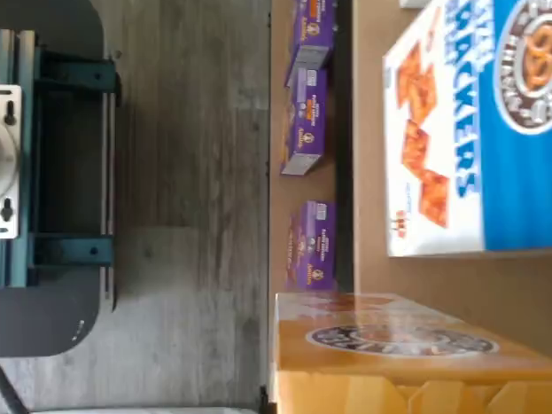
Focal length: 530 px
### The spot at pixel (544,352) — depth (inches)?
14.3

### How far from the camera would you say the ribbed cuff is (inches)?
No ribbed cuff in view.

### How distant is the spot at pixel (429,179) from the spot at pixel (420,42) (inches)?
3.2

### Point to the blue carton.
(471,127)

